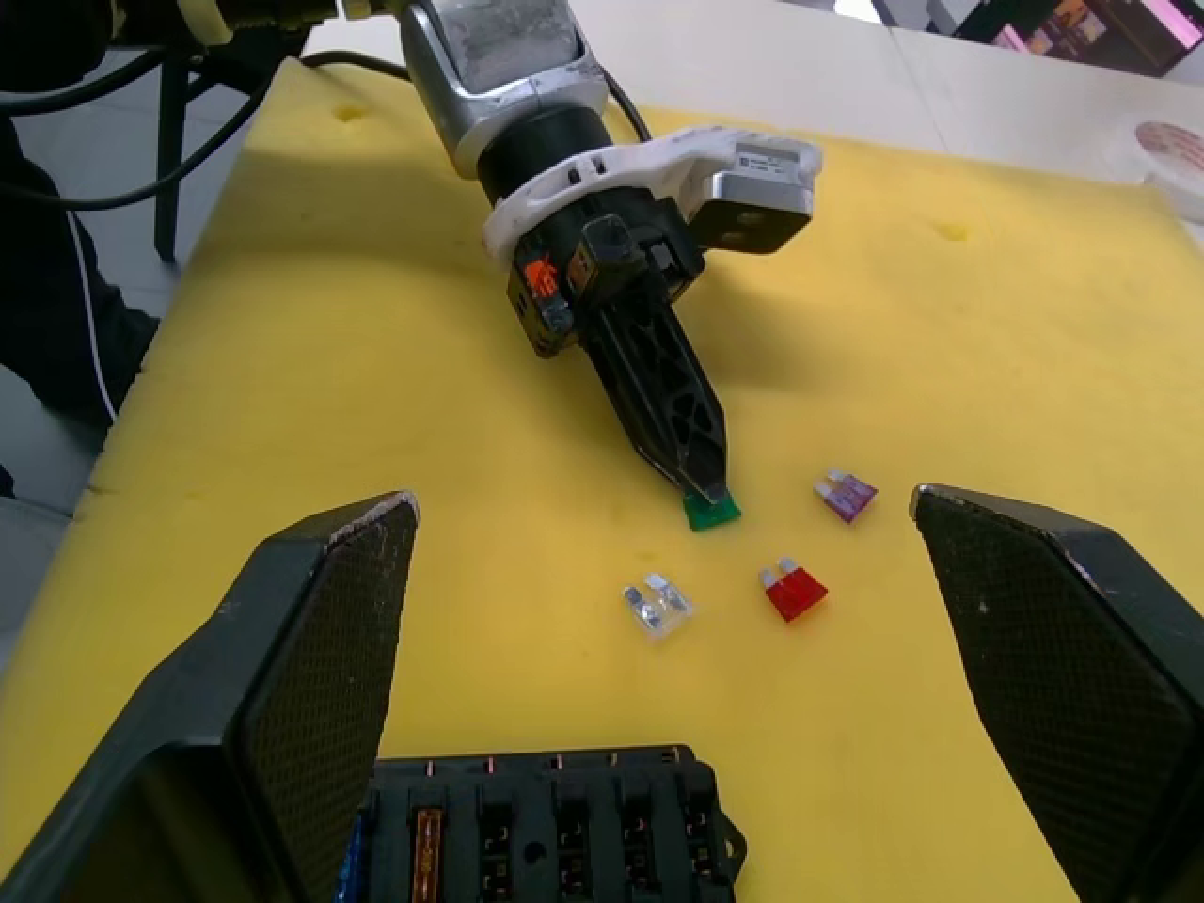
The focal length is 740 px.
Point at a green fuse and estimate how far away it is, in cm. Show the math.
Pixel: (710, 508)
Edges: (685, 511), (740, 511)
Apparent span = 740 - 685 = 55 px
Actual span ~ 2.0 cm
Depth = focal length * actual span / apparent span = 740 * 2.0 / 55 = 26.9 cm
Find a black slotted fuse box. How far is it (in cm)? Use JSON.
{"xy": [546, 824], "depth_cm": 17.0}
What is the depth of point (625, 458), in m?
0.266
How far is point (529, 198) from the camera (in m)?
0.236
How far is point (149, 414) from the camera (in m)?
0.238
